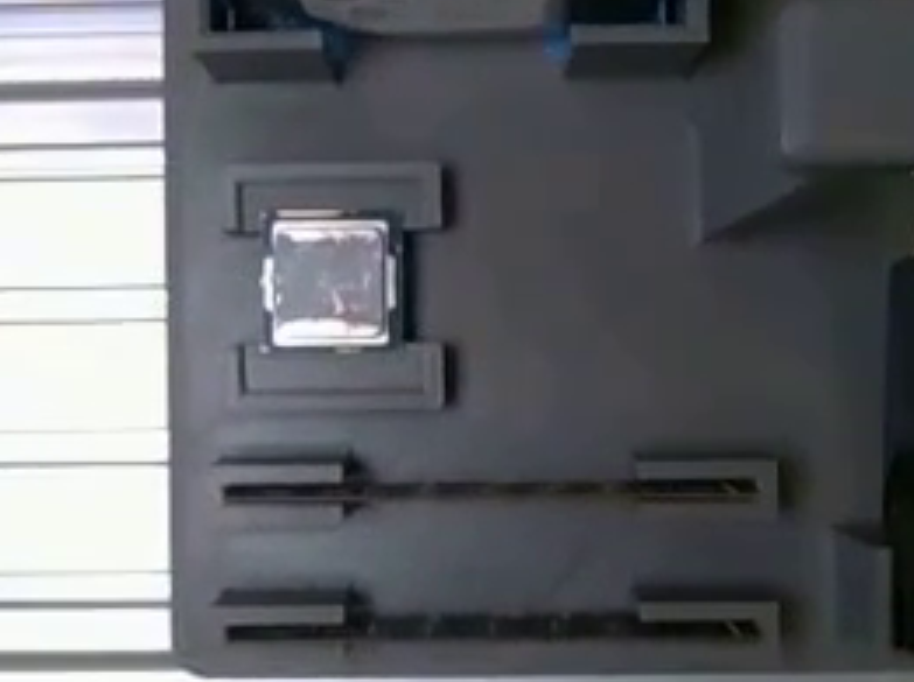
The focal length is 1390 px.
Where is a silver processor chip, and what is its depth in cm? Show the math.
Position in the image: (334, 264)
Opposite edges: (260, 281), (397, 281)
Span in pixels = 397 - 260 = 137 px
True span ≈ 3.5 cm
Distance from the camera = focal length · true span / span in pixels = 1390 · 3.5 / 137 = 35.5 cm
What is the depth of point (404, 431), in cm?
37.0
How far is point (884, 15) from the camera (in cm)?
23.1
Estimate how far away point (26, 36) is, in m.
0.38
